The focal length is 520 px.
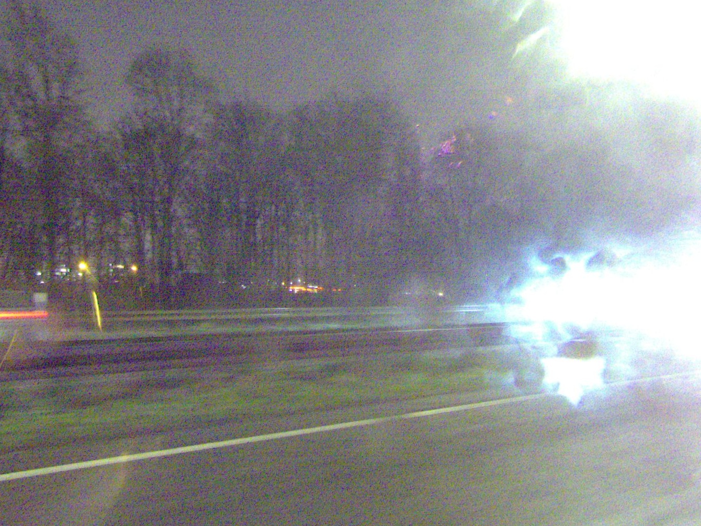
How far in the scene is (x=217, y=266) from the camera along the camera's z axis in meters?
22.9

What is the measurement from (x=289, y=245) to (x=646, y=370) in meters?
16.9

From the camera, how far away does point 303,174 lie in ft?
87.1

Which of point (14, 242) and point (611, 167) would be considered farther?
point (611, 167)

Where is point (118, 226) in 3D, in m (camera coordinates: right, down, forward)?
(-19.74, -2.99, 42.58)

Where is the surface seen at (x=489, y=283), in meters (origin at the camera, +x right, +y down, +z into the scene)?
(7.53, 1.11, 28.73)

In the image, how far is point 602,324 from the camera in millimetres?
10599

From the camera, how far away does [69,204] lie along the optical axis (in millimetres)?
25235

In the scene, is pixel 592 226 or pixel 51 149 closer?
pixel 51 149

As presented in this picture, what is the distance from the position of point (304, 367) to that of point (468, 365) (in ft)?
8.27

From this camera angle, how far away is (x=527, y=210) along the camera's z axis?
121 feet

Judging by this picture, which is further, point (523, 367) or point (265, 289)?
point (265, 289)

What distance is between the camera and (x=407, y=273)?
25781 mm

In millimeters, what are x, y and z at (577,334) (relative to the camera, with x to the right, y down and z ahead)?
(4279, 1305, 10036)

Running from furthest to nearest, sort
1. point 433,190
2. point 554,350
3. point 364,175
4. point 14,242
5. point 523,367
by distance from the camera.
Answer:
1. point 433,190
2. point 14,242
3. point 364,175
4. point 554,350
5. point 523,367

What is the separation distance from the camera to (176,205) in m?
38.3

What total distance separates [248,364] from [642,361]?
735cm

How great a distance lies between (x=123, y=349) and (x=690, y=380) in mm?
8028

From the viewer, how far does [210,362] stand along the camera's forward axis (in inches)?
235

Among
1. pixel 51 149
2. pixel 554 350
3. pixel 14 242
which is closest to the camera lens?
pixel 554 350

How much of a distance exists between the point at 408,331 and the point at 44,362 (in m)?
4.75

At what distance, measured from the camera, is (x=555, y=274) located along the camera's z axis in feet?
115

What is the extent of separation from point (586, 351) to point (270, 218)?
16319mm
